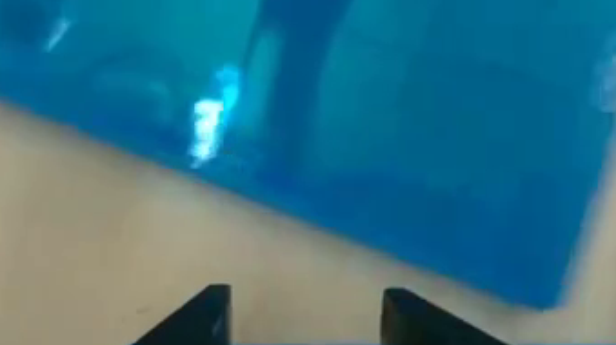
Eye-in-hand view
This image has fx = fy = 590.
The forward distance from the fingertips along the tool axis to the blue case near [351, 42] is 6.8 cm.
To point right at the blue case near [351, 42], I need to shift 1.5 cm right and 4.4 cm up.
